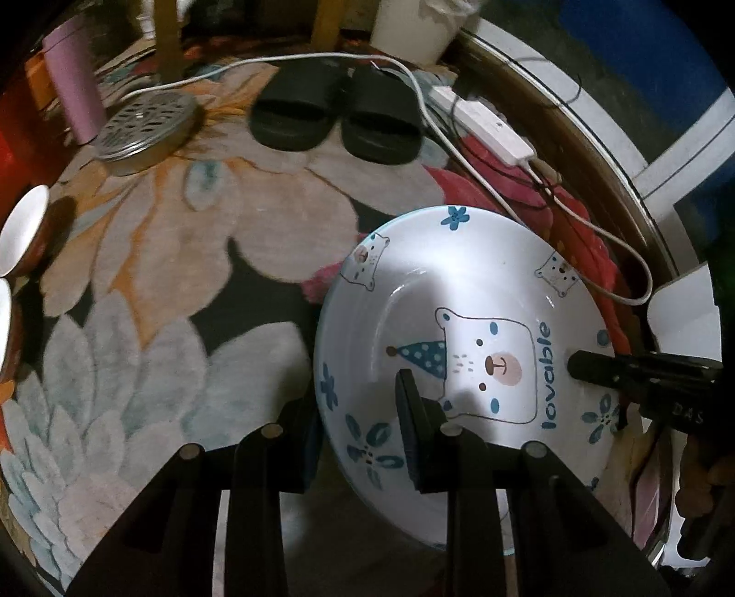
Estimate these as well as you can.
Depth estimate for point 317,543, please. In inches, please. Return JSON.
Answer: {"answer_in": 5.8}
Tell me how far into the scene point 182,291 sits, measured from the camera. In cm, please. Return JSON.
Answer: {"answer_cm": 18.5}
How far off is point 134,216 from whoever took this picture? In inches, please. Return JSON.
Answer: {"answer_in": 7.5}
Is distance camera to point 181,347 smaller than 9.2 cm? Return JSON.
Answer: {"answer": false}
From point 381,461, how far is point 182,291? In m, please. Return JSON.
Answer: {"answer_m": 0.185}
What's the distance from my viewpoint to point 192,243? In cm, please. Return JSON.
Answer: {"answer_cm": 19.9}
